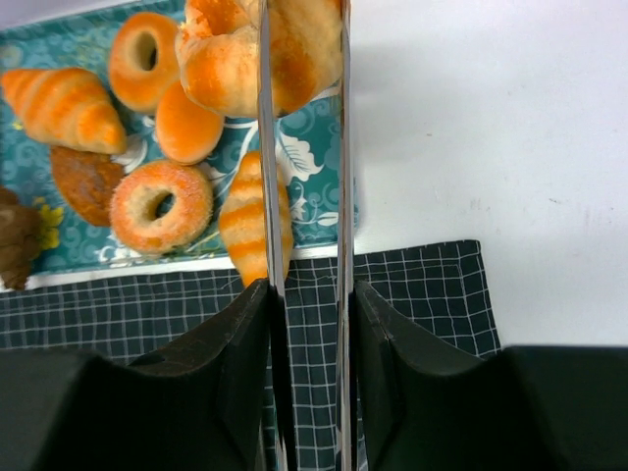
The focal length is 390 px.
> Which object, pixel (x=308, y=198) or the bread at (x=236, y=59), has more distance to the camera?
Pixel (x=308, y=198) is deeper.
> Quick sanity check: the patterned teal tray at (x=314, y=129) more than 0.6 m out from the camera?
No
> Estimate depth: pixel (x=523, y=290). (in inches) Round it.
Somewhere near 13 in.
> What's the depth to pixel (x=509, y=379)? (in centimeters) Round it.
I'd say 3 cm.
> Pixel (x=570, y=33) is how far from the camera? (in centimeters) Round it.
About 34 cm.
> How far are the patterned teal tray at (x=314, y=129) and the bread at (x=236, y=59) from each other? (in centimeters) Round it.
~18 cm
